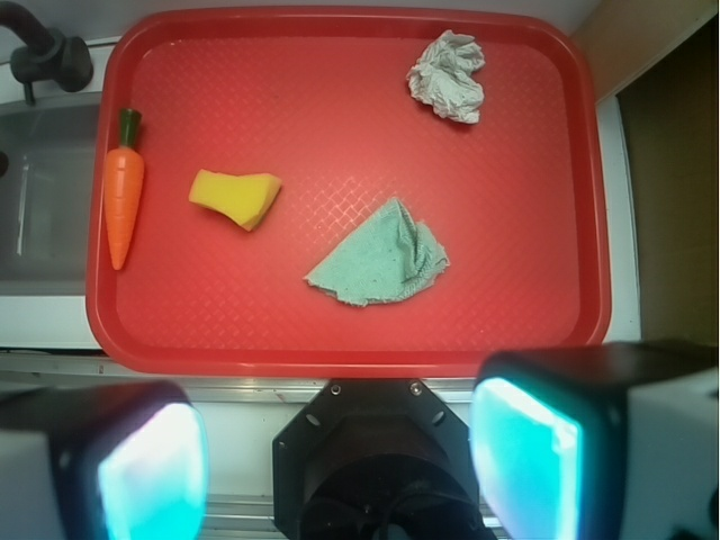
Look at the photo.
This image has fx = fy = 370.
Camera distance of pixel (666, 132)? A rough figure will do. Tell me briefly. Along the camera's viewing axis, pixel (666, 132) is 26 cm out.
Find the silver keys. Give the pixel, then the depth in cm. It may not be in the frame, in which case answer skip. skip
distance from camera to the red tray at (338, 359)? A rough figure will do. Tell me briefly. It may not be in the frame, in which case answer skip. The distance between the lens and the red tray at (338, 359) is 28 cm.
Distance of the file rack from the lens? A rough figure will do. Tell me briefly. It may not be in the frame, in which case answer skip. skip
